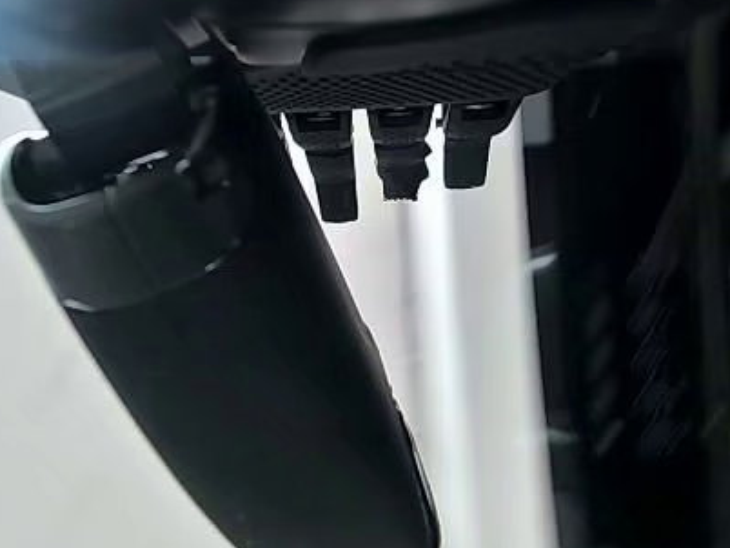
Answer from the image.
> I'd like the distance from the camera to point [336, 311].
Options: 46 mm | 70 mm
70 mm
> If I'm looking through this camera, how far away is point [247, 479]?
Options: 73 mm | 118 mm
73 mm
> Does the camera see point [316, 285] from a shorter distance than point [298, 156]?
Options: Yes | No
Yes
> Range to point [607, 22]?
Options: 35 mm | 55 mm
55 mm
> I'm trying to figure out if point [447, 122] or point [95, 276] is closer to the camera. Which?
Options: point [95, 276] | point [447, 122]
point [95, 276]
